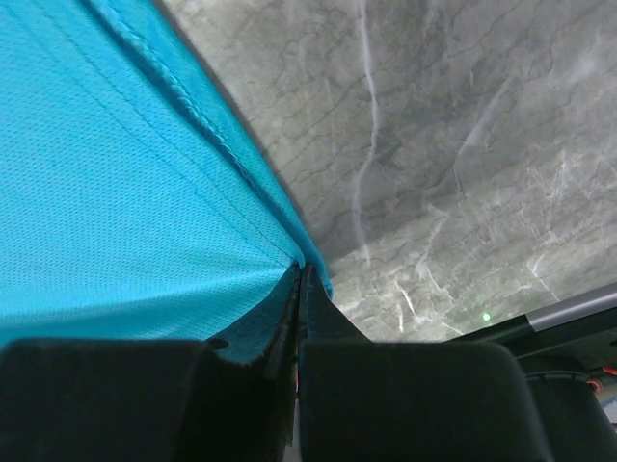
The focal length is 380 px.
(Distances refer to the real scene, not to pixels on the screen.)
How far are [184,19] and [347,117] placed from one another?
48mm

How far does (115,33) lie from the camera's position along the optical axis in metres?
0.091

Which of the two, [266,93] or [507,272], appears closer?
[266,93]

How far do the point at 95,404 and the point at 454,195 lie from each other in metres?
0.122

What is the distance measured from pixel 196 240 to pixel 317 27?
83mm

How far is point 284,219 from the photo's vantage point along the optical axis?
5.21 inches

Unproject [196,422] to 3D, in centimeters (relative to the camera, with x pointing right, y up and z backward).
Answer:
(-1.1, -1.7, -3.4)

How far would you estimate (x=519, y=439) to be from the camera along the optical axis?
2.9 centimetres

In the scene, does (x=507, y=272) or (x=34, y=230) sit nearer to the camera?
(x=34, y=230)

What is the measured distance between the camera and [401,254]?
15.0cm

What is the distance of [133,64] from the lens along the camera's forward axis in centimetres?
9.6

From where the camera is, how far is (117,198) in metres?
0.125

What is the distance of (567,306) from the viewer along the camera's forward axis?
18.0 centimetres

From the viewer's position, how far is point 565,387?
182 mm

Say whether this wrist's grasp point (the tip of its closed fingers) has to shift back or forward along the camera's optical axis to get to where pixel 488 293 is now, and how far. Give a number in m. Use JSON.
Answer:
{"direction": "forward", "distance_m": 0.021}

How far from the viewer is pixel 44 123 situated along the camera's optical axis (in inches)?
4.18

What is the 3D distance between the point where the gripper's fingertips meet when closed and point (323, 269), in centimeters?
0.9

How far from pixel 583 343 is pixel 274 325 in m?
0.176

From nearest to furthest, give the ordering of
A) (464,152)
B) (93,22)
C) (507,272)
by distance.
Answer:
(93,22)
(464,152)
(507,272)

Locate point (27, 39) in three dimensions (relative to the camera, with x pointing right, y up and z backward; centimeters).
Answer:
(-7.0, 4.6, -9.1)

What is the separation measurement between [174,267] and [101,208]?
3.4 centimetres

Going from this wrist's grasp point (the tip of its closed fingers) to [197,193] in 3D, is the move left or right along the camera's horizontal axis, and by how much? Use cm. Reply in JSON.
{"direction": "left", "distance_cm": 3.3}

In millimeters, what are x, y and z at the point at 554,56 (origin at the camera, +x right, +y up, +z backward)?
(63, 46, -99)

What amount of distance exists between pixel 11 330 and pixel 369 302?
166 mm

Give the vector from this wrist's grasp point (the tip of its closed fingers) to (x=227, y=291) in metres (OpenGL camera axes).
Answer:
(-0.032, -0.007, -0.008)

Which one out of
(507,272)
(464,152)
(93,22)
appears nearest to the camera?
(93,22)

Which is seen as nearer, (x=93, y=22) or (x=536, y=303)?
(x=93, y=22)
